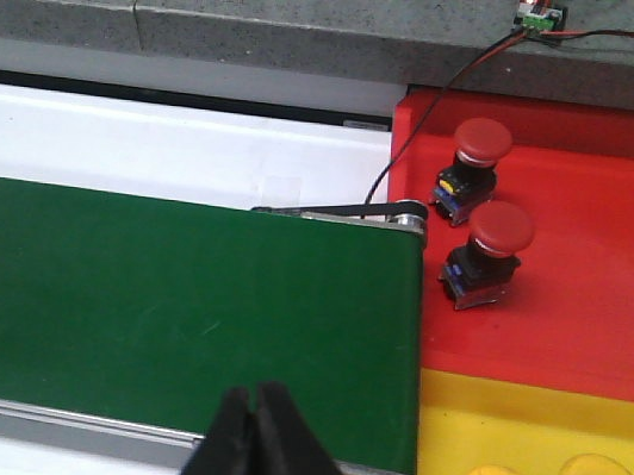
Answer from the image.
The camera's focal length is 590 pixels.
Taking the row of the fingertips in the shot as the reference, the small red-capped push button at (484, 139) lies above it.
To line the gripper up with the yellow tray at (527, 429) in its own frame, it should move 17 centimetres right and 15 centimetres down.
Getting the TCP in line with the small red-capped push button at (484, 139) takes 15 centimetres right and 1 centimetre up.
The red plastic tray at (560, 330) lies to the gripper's right.
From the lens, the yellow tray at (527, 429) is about 36 centimetres away.
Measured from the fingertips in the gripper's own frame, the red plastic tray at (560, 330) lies 21 centimetres right, 11 centimetres down and 26 centimetres forward.
